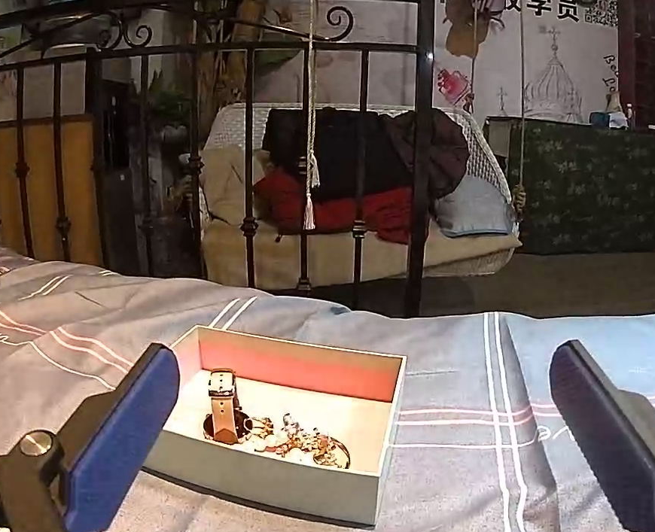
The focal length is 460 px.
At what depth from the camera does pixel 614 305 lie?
67.16 inches

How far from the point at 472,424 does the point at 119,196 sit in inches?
53.09

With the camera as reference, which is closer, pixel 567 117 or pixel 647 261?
pixel 647 261

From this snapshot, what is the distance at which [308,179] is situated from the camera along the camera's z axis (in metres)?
0.893

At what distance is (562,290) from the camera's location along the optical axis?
1.875 metres

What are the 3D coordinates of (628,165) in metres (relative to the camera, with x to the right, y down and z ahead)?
(1.694, -0.525, 2.175)

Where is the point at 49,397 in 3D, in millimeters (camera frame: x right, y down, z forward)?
(-250, 125, 352)

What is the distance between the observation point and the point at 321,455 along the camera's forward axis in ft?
1.086

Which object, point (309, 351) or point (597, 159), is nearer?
point (309, 351)

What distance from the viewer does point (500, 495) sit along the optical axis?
0.887ft

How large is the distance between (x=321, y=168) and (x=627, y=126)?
1.963 m

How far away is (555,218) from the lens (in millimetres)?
2265

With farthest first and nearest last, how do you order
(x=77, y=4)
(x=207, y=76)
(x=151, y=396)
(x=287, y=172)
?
(x=207, y=76) → (x=287, y=172) → (x=77, y=4) → (x=151, y=396)

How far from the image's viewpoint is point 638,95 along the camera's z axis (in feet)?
7.706

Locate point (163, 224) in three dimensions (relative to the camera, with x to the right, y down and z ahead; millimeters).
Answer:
(-784, -183, 2117)

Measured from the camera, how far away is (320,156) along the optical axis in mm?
1624

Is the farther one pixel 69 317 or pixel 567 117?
pixel 567 117

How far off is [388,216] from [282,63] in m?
1.433

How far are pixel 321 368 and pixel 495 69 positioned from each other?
8.466ft

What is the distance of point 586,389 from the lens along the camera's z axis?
89mm

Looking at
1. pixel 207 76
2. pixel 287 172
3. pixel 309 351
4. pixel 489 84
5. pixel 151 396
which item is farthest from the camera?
pixel 489 84

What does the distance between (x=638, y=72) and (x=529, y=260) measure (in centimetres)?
152.6

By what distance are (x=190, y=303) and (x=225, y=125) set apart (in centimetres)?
140.3
